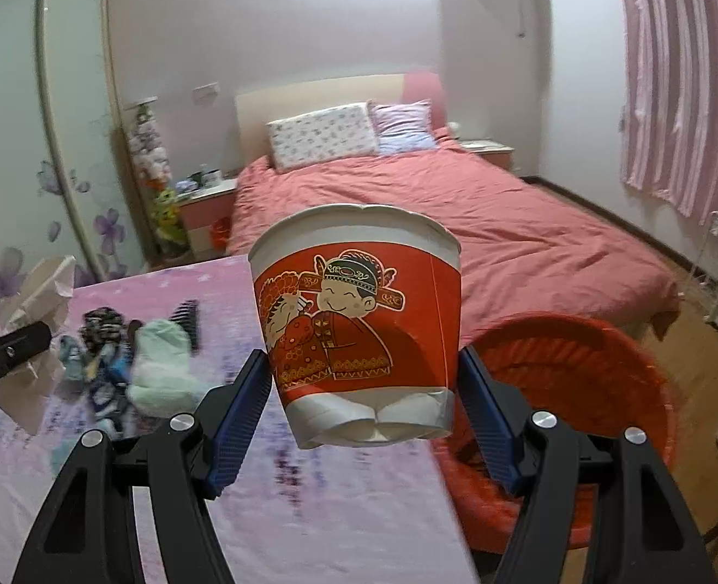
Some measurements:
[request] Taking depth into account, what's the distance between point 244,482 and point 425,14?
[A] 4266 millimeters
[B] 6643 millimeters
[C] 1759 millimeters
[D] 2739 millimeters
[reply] D
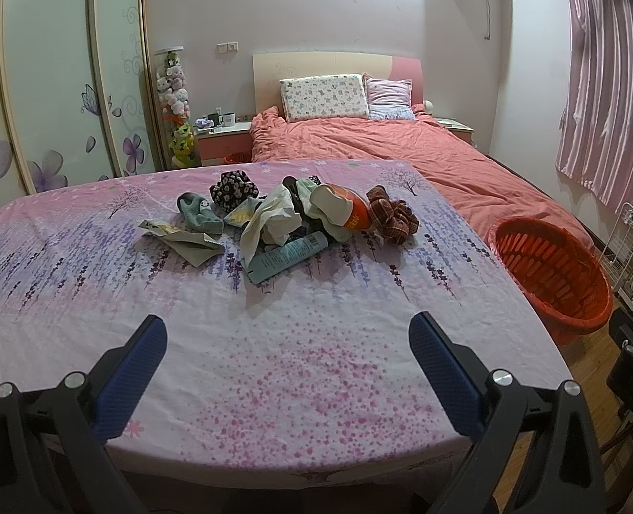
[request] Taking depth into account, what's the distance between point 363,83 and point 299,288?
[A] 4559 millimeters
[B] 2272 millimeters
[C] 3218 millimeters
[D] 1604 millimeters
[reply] B
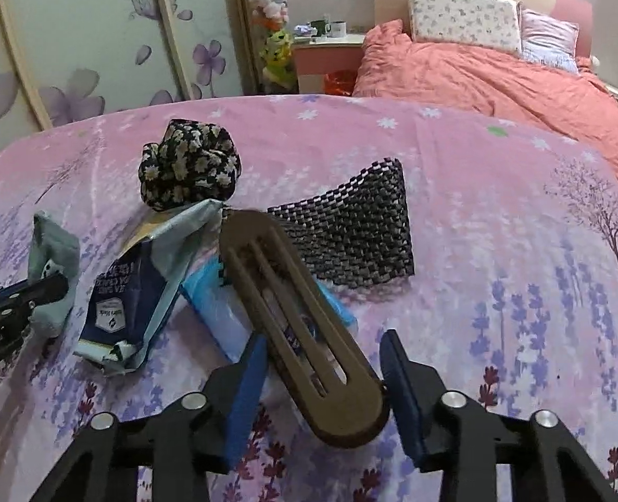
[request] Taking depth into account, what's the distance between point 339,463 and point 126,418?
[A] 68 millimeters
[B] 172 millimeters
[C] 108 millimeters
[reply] C
